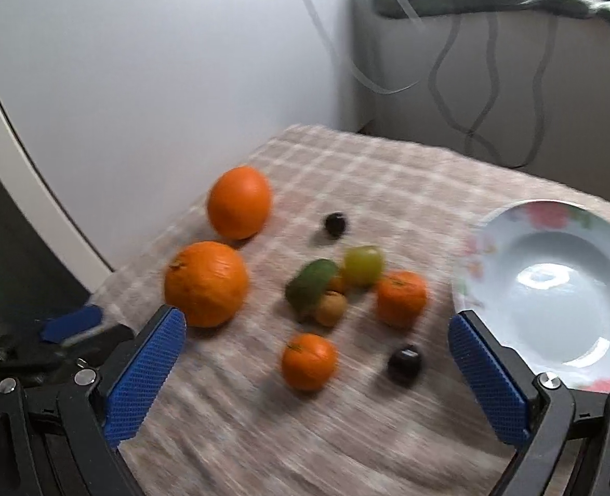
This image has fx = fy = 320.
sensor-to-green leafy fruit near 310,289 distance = 233 millimetres.
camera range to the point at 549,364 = 157 millimetres.
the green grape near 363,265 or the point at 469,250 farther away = The green grape near 363,265.
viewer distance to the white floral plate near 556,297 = 185 millimetres.
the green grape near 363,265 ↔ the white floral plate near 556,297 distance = 157 millimetres.
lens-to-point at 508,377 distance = 68 millimetres.
